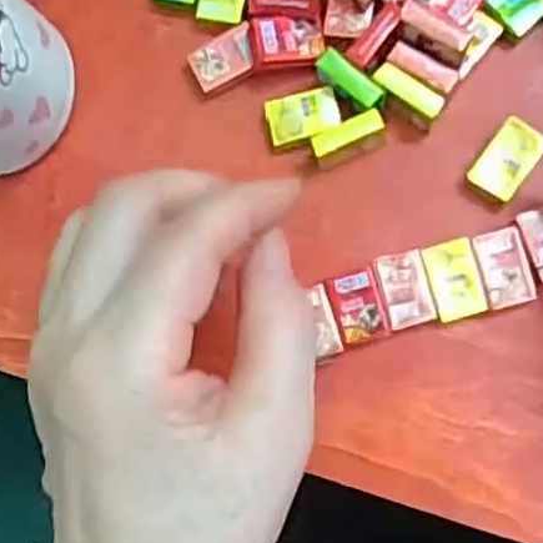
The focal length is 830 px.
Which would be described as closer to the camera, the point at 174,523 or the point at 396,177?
the point at 174,523

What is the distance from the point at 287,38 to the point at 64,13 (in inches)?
3.48

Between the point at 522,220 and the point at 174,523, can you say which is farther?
the point at 522,220

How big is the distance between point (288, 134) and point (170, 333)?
0.12 meters

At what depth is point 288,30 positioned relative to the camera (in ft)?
0.97

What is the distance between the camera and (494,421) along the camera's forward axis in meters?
0.28

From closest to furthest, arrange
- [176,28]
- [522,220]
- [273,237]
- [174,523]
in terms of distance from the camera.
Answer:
[174,523]
[273,237]
[522,220]
[176,28]

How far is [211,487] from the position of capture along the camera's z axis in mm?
199

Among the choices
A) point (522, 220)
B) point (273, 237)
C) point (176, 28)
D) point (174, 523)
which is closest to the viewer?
point (174, 523)

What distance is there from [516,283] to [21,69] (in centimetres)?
17.6

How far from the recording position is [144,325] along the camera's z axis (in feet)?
0.65

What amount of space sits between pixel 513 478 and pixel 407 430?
0.04 metres

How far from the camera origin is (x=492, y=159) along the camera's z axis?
28.4cm

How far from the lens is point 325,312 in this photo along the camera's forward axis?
28.6 centimetres

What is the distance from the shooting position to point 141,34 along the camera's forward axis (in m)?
0.31

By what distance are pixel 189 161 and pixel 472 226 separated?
0.10 m

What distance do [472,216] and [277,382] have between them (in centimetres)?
11.2

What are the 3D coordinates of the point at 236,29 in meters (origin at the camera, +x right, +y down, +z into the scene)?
(-0.012, -0.086, 0.301)

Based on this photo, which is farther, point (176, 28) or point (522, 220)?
point (176, 28)

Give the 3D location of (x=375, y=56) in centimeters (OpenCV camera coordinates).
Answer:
(3.5, -7.3, 28.7)

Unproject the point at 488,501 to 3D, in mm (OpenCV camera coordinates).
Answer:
(73, 77, 275)

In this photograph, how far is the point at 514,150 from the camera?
0.28 meters

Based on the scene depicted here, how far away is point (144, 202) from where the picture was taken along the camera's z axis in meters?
0.23
